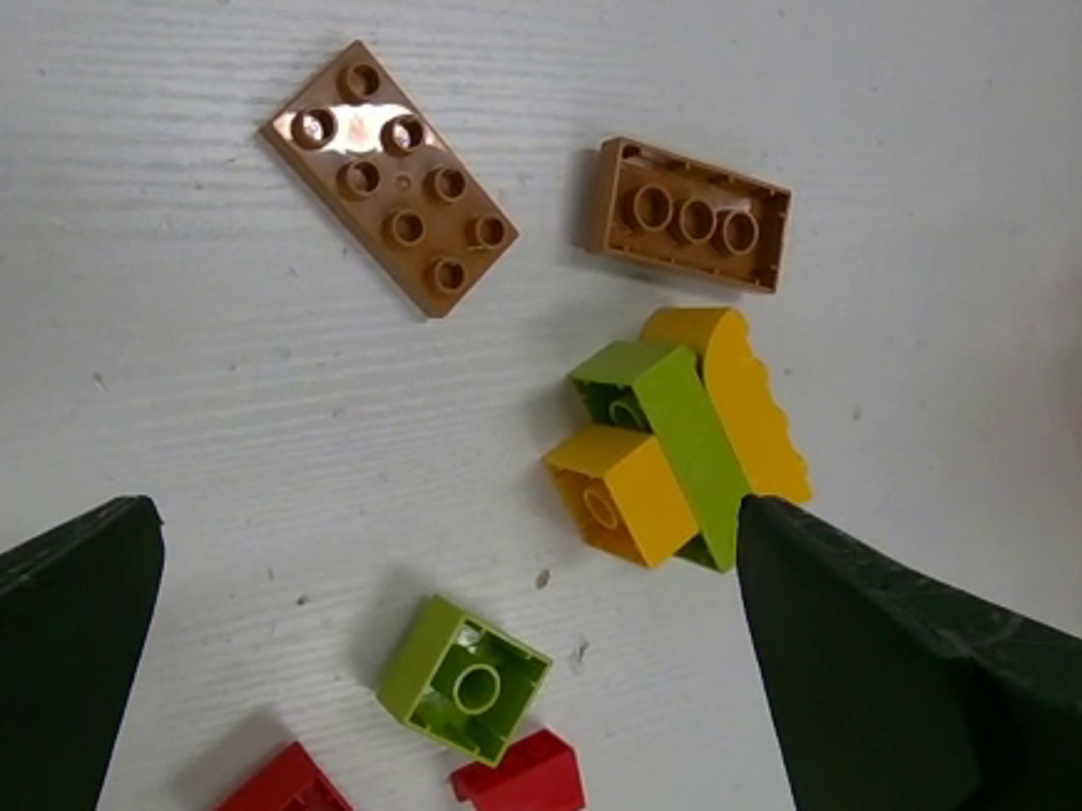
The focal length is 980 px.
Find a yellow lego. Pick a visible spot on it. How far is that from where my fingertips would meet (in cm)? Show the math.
Where the fingertips would meet: pixel (441, 518), depth ≈ 14.9 cm
Yellow lego: pixel (613, 478), depth ≈ 24.9 cm
Ahead = object depth − fingertip depth = 24.9 − 14.9 = 10.0 cm
Right of the fingertips ≈ 4.0 cm
Down from the fingertips ≈ 0.1 cm
Total distance = √(ahead² + right² + down²) = √(10.0² + 4.0² + 0.1²) = 10.8 cm
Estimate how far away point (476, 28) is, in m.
0.254
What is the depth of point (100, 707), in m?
0.129
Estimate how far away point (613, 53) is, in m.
0.274
